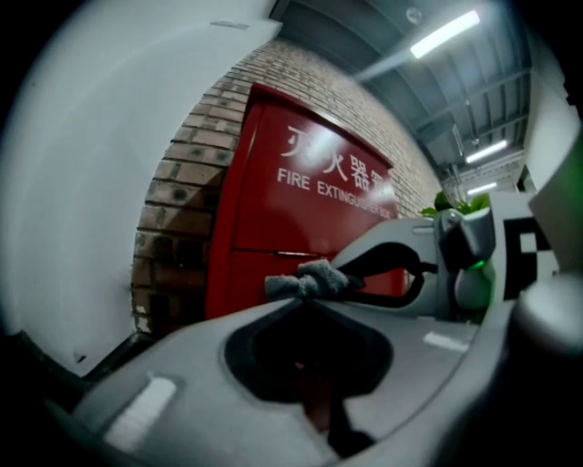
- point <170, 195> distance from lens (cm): 24
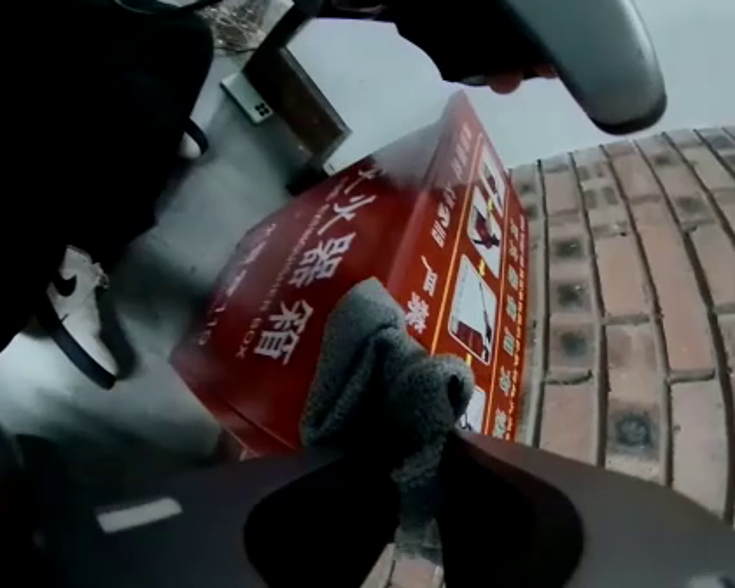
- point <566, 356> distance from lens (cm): 21
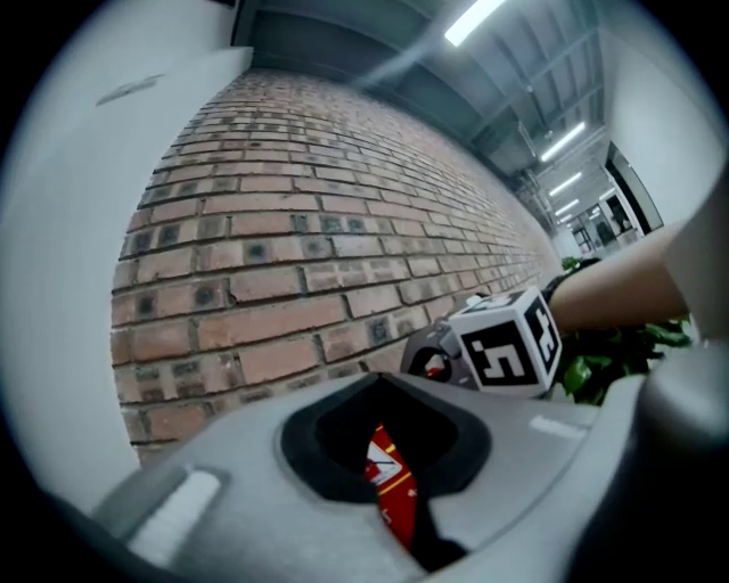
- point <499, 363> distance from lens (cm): 10
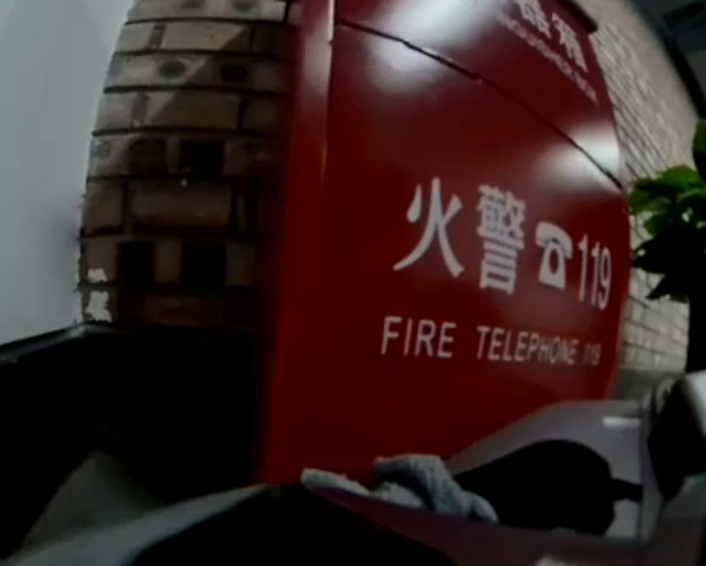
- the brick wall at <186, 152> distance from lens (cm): 27
